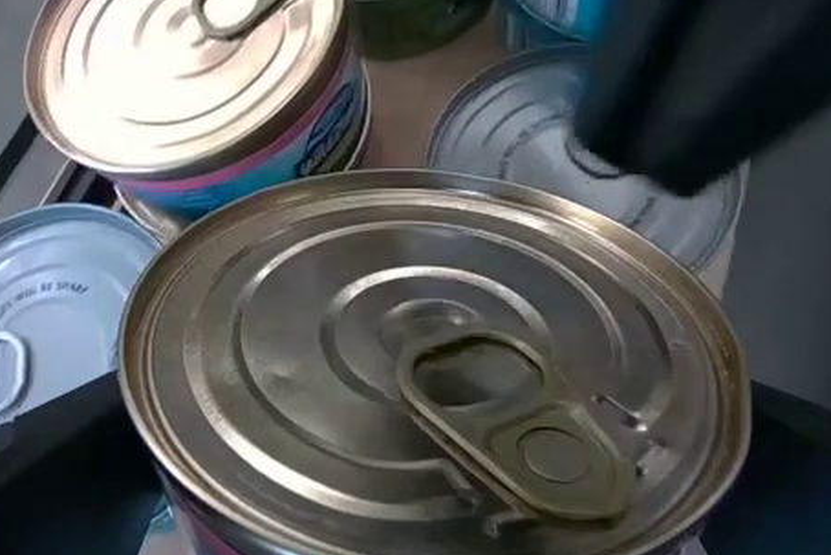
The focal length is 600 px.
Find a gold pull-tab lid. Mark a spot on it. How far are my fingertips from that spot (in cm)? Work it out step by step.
Where the fingertips would meet: at (415, 371), depth ≈ 11.0 cm
Gold pull-tab lid: at (524, 436), depth ≈ 6.9 cm
Forward = object depth - fingertip depth = 6.9 - 11.0 = -4.1 cm
Right of the fingertips ≈ 0.9 cm
Down from the fingertips ≈ 0.1 cm
Distance = √(forward² + right² + down²) = √((-4.1)² + 0.9² + 0.1²) = 4.2 cm
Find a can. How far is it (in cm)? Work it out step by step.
Position in the image: (438, 411)
Edges: (119, 380), (747, 380)
Size in the image = 747 - 119 = 628 px
Actual size ≈ 8.1 cm
Distance from the camera = focal length · actual size / size in the image = 600 · 8.1 / 628 = 7.7 cm
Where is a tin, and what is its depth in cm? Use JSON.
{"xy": [678, 222], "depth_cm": 18.3}
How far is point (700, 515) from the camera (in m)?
0.064
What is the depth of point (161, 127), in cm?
14.0
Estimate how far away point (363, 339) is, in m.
0.079
